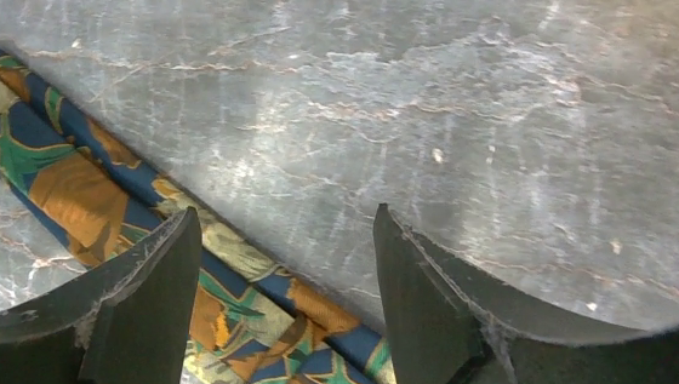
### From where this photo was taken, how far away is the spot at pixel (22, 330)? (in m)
~0.064 metres

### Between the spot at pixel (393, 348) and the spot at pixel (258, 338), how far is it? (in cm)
~9.4 centimetres

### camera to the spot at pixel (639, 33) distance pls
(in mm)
~199 millimetres

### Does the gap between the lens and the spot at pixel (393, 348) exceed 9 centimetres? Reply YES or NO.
YES

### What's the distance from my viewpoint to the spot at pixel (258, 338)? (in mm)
~209 millimetres

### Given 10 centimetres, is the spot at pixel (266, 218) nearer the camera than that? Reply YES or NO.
NO

